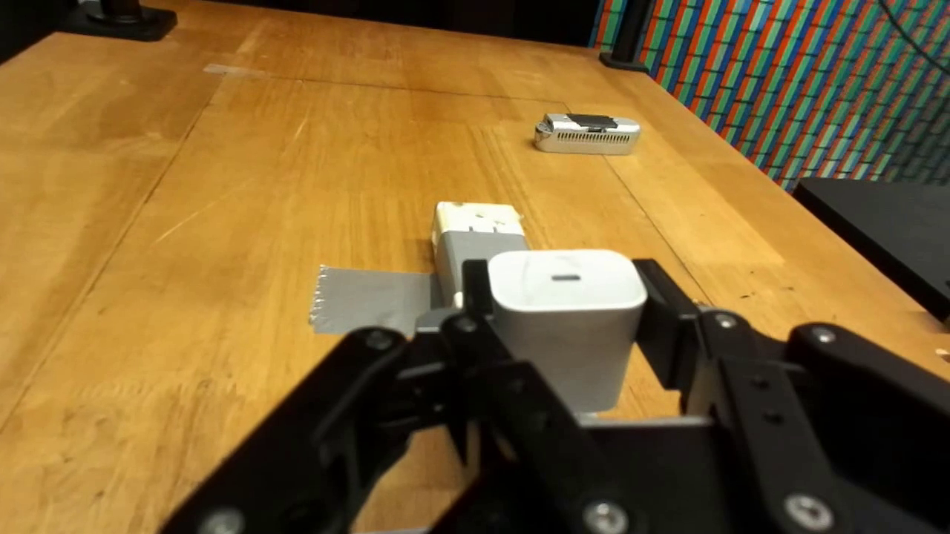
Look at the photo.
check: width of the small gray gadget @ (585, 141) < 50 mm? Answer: yes
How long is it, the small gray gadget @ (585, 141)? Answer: 87 mm
